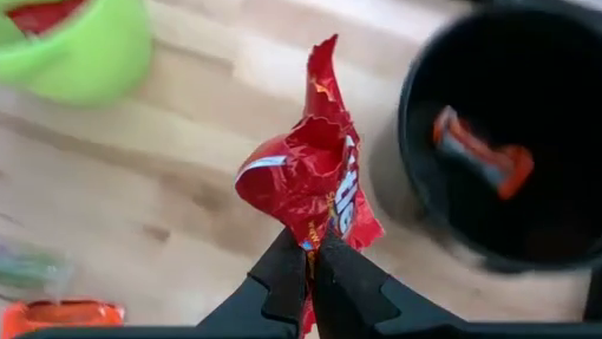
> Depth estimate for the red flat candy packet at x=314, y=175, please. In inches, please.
I'd estimate 3.8 in.
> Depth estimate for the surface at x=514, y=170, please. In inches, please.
I'd estimate 11.3 in.
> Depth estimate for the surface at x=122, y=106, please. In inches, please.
I'd estimate 11.9 in.
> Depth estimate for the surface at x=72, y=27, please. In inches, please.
I'd estimate 7.6 in.
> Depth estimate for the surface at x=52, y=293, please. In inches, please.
I'd estimate 10.5 in.
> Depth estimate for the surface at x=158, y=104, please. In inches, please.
I'd estimate 12.1 in.
